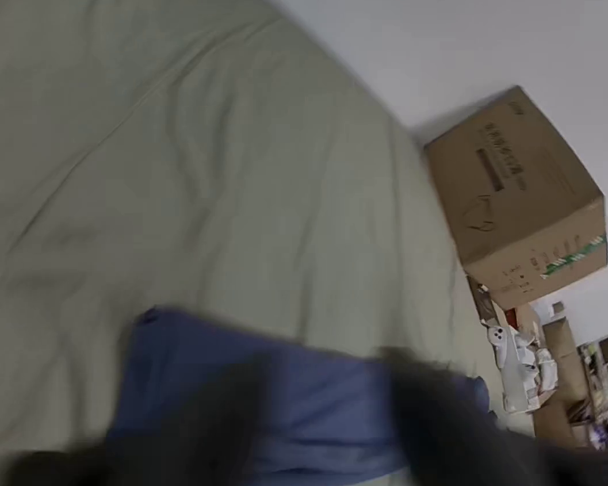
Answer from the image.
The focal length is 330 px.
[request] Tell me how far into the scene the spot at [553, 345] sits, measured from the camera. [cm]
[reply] 143.1 centimeters
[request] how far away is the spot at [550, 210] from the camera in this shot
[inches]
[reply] 30.5 inches
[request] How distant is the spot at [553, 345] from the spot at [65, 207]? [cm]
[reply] 208.5 centimeters
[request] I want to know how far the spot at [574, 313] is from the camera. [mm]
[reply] 2262 millimeters
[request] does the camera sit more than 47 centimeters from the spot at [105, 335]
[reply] No
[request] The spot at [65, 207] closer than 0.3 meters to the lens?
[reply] Yes
